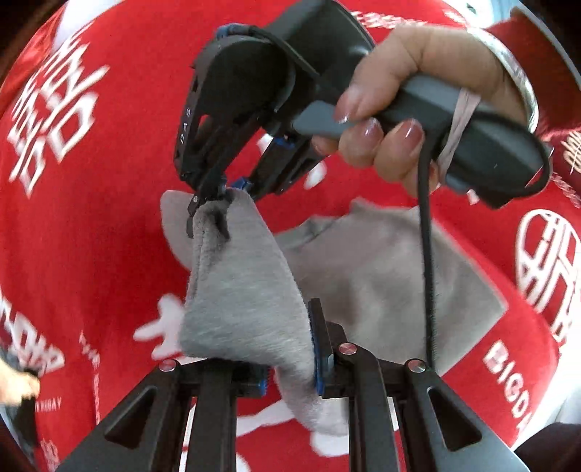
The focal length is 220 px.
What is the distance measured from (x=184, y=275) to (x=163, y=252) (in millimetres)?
56

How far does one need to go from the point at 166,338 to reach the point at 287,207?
29.0 cm

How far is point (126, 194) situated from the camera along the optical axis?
32.1 centimetres

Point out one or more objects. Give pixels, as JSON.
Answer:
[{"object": "red worktop cover", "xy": [109, 236]}]

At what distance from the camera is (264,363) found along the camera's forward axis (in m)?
0.07

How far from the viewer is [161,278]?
0.34 m

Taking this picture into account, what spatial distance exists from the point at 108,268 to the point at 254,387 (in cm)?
41.5

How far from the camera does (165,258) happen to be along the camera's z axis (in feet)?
1.12

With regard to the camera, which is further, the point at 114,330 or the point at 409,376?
the point at 114,330

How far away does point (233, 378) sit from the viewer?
6.3 cm

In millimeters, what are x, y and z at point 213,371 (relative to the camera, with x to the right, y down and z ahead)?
(-26, 43, 63)

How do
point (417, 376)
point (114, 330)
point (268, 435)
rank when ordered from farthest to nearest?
point (114, 330) → point (268, 435) → point (417, 376)

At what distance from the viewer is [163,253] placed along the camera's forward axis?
343mm

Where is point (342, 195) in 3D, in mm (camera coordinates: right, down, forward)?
(89, -86, 375)

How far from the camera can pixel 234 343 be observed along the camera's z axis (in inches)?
2.71

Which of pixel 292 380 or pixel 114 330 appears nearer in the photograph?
pixel 292 380

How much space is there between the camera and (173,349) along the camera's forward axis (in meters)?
0.28

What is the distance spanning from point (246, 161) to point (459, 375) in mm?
397
